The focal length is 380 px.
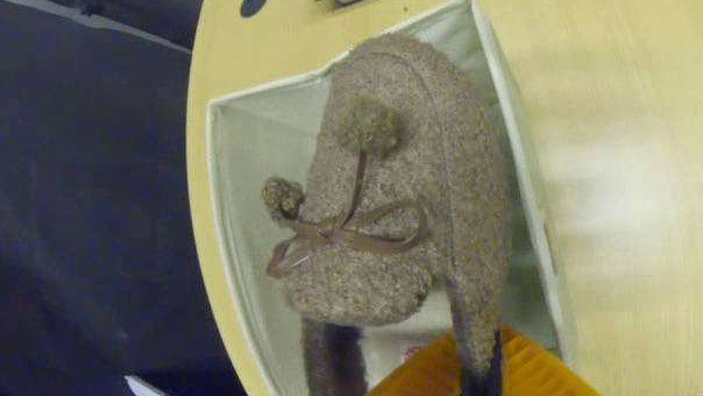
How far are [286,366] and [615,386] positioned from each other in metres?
0.29

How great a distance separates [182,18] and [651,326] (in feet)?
3.42

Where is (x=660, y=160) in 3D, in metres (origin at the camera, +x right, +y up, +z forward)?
(0.253, 0.034, 0.233)

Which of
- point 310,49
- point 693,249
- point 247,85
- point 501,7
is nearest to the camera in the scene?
point 693,249

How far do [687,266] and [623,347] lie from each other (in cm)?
10.5

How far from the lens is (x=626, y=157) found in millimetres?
249

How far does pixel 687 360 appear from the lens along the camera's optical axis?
0.21 m

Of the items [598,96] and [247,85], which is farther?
[247,85]

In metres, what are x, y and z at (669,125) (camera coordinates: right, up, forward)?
(0.263, 0.071, 0.227)

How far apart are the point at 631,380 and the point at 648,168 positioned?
0.777ft

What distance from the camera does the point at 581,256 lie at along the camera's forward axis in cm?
27.0

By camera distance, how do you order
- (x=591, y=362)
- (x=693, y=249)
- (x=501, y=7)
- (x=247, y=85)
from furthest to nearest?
(x=247, y=85), (x=501, y=7), (x=591, y=362), (x=693, y=249)

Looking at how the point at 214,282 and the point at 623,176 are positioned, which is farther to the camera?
the point at 214,282

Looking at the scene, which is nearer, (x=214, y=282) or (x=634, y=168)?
(x=634, y=168)

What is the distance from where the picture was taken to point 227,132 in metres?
0.25

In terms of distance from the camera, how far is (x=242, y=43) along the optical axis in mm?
488

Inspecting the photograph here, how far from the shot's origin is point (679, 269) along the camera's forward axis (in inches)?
8.73

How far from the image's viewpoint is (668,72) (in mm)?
224

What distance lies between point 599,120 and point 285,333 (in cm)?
31.7

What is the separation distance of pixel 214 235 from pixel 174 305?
1.733 feet

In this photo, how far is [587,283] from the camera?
267 millimetres

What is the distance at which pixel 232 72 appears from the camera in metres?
0.49

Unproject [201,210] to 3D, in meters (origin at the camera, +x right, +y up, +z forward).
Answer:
(-0.218, -0.022, 0.505)
